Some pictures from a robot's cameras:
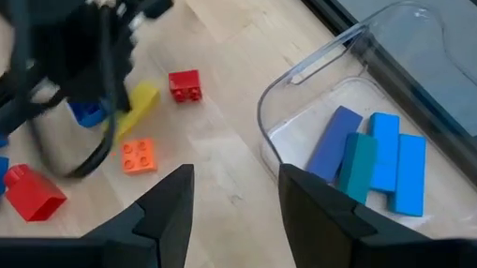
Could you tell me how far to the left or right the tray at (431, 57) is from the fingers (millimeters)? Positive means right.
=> 225
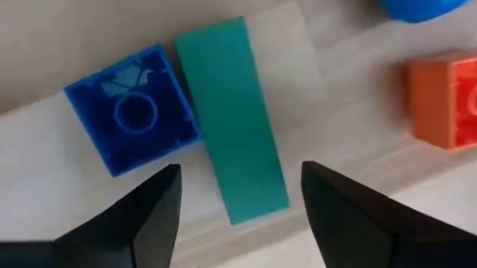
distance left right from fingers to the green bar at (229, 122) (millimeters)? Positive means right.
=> -3
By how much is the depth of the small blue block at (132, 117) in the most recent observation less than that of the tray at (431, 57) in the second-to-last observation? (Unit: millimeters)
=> 216
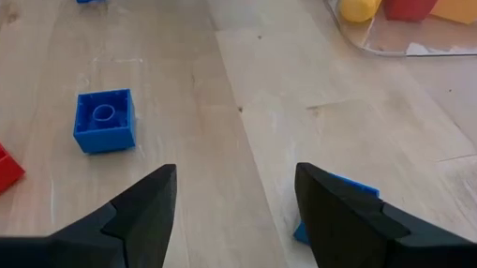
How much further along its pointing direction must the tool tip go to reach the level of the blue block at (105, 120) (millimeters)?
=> 70
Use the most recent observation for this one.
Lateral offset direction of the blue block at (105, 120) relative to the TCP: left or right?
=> left
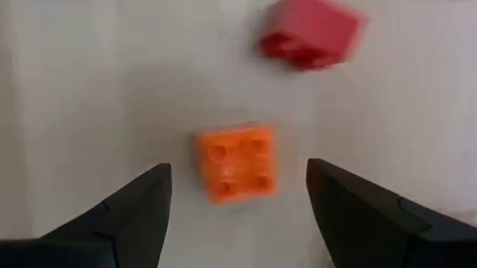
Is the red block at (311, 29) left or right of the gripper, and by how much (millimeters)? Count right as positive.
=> 29
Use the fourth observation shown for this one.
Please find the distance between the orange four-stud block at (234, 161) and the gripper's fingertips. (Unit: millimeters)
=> 22
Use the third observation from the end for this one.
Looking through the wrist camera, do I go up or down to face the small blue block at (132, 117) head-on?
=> up
